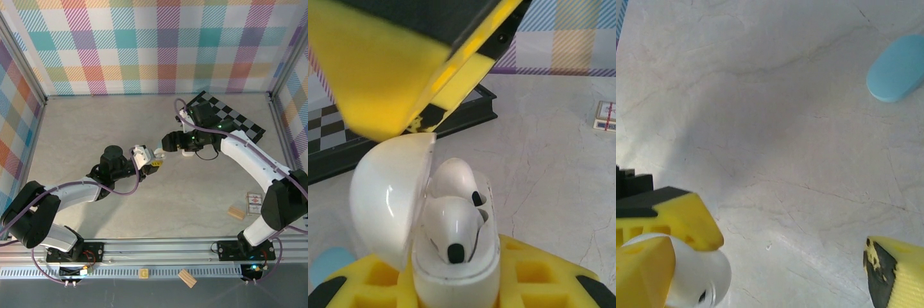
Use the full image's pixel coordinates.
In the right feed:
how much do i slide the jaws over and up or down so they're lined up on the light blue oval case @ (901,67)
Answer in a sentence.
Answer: That's 117 mm to the right and 45 mm up.
